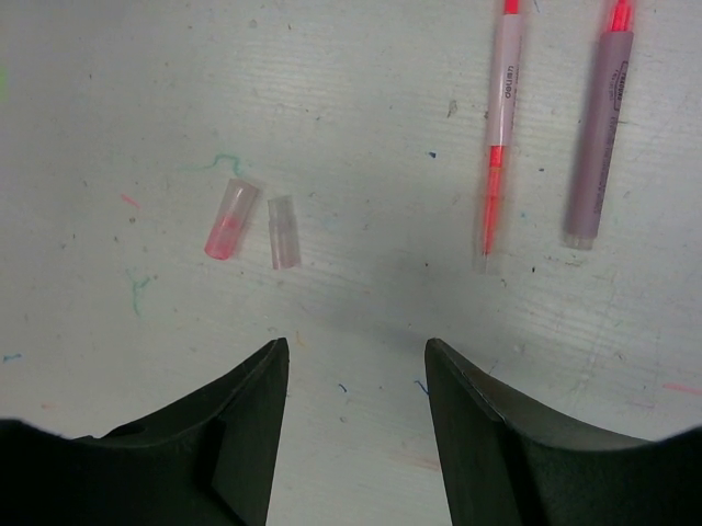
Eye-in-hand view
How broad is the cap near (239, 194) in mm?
15
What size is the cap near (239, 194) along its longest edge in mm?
41
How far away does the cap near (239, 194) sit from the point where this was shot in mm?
209
